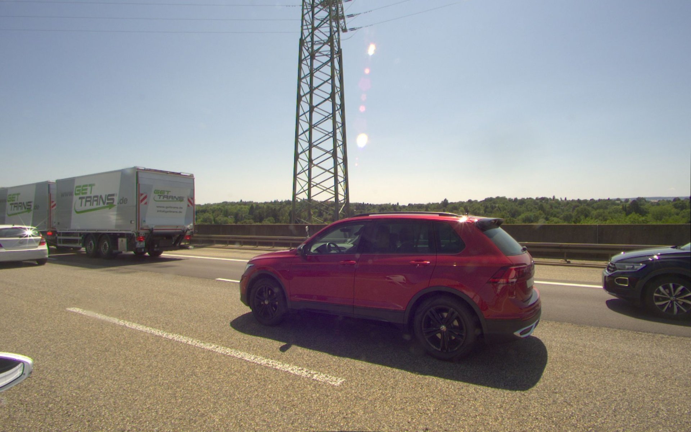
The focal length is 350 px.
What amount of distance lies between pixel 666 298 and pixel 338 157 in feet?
140

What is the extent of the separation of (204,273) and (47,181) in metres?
14.0

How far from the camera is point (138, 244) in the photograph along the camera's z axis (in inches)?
553

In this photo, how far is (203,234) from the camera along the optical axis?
23.7m

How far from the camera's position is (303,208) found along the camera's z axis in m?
51.4

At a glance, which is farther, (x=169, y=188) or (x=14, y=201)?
(x=14, y=201)

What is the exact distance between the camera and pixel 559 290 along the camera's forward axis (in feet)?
26.6

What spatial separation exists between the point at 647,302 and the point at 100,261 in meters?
17.2

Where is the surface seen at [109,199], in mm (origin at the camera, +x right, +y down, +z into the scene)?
(-10015, -948, 14968)

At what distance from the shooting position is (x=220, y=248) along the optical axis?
69.5 feet

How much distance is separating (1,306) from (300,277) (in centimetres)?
599

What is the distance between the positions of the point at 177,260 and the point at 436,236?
1320 centimetres

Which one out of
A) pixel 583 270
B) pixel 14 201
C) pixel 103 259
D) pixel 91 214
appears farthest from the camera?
pixel 14 201

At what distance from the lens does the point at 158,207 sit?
14.5m

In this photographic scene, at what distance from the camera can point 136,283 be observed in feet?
29.8

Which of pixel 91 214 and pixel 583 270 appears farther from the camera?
pixel 91 214

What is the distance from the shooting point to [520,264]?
3764mm

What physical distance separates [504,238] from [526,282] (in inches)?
20.3

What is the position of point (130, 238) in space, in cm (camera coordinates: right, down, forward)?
(-883, 63, 1448)

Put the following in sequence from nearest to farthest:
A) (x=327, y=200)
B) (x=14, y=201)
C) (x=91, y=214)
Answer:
(x=91, y=214) → (x=14, y=201) → (x=327, y=200)

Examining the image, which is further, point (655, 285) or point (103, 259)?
point (103, 259)

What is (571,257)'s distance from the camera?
44.8 feet

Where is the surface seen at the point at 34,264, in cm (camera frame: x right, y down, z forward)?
(-1157, 150, 1313)
